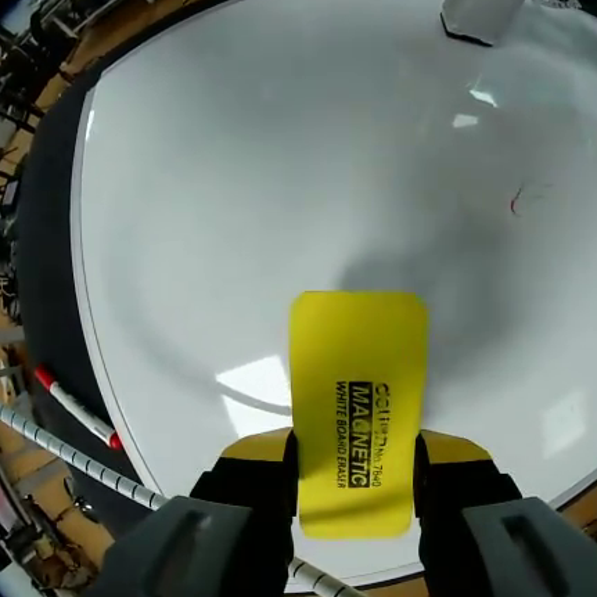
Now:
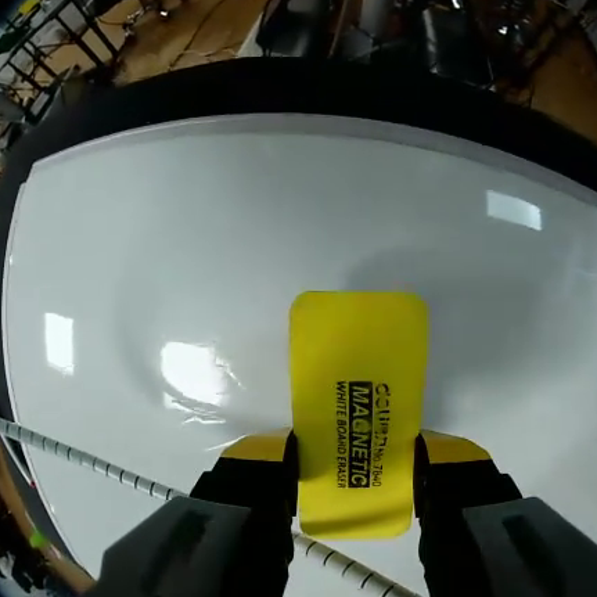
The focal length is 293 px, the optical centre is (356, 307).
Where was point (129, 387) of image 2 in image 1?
[316, 78]
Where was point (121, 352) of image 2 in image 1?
[299, 63]
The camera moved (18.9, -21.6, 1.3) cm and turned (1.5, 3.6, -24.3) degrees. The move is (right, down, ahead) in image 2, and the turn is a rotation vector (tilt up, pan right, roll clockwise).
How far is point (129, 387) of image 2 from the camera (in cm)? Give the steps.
In image 1: (316, 78)
Lens distortion: too large to triangulate
Estimated depth: about 15.3 cm
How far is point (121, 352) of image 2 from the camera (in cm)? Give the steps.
In image 1: (299, 63)
Lens distortion: too large to triangulate
Estimated depth: about 15.3 cm
